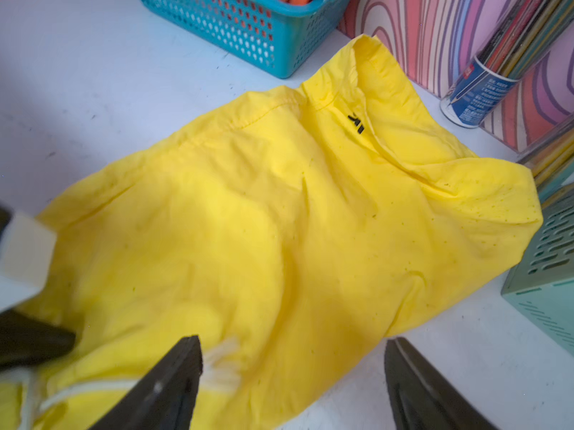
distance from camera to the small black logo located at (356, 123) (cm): 30
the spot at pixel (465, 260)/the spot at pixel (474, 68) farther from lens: spot at pixel (474, 68)
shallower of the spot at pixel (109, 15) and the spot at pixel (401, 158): spot at pixel (401, 158)
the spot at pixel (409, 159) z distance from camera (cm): 30
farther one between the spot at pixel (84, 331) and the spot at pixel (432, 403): spot at pixel (84, 331)
